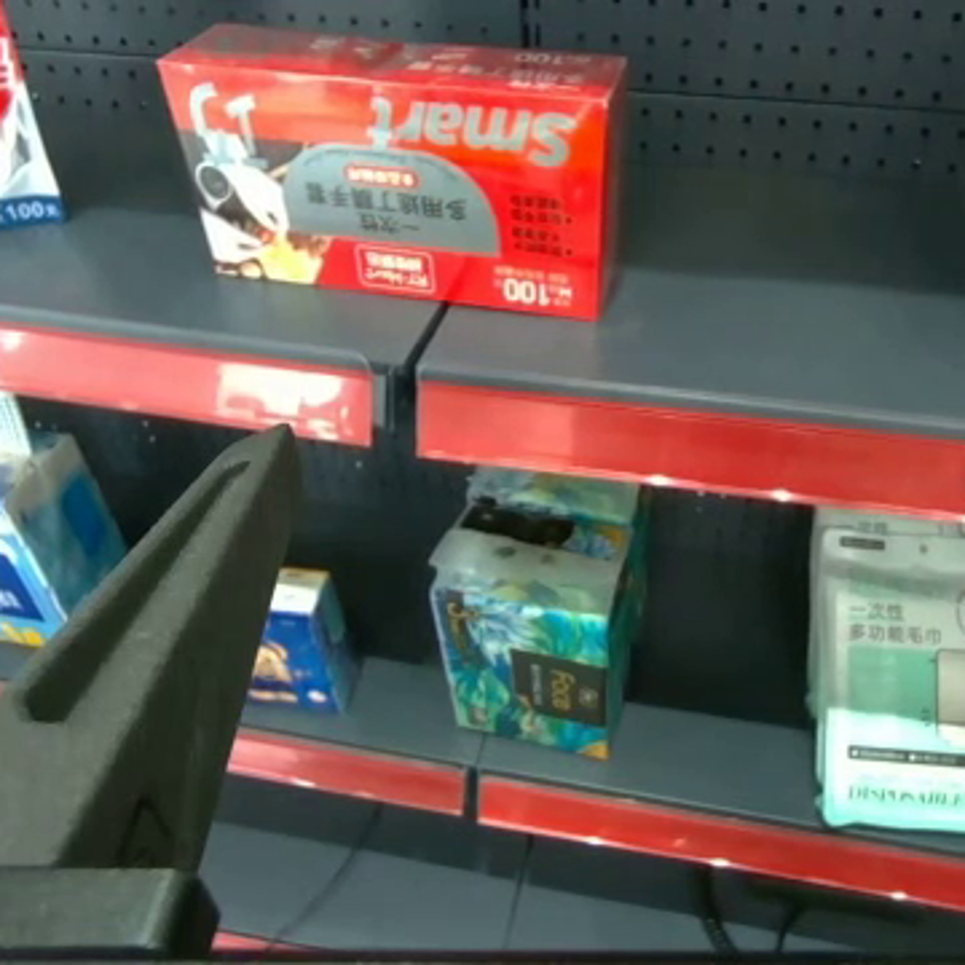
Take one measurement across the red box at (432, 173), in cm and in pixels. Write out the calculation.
Real size ≈ 23.0 cm
Edge pixels: (183, 151), (613, 189)
Size in the image = √((613 − 183)² + (189 − 151)²) = 432 px
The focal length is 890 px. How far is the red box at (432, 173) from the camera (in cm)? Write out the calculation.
Depth = focal length × real size ÷ size in the image = 890 × 23.0 ÷ 432 = 47.4 cm
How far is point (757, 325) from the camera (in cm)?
48.9
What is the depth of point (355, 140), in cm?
44.7
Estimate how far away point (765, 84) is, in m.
0.59
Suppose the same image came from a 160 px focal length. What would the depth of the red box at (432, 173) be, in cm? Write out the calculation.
Depth = focal length × real size ÷ size in the image = 160 × 23.0 ÷ 432 = 8.5 cm
